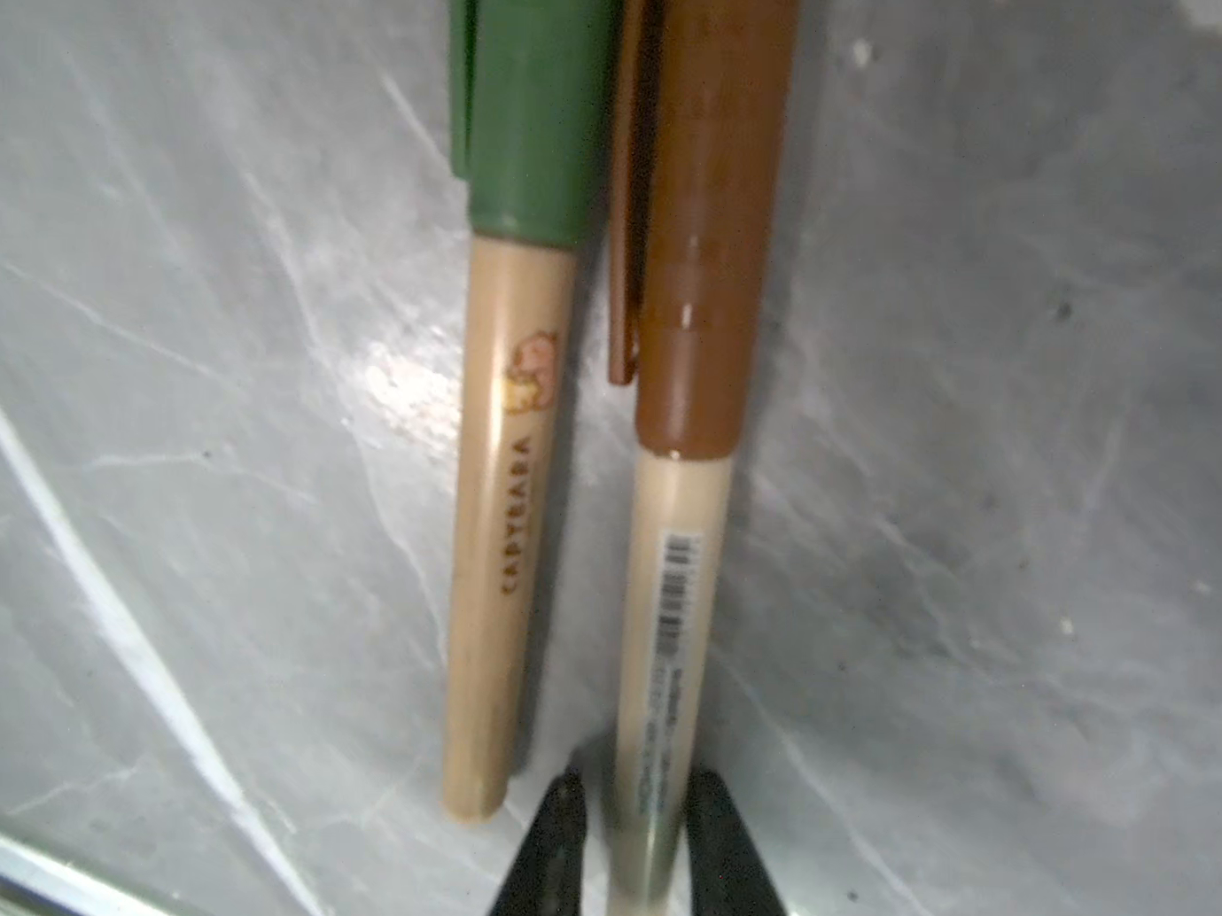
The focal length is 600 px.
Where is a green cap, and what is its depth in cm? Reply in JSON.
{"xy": [535, 3], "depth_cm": 5.5}
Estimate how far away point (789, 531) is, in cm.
8.1
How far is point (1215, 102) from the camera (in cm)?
6.2
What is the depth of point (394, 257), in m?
0.07
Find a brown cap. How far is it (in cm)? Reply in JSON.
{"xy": [712, 3], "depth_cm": 5.5}
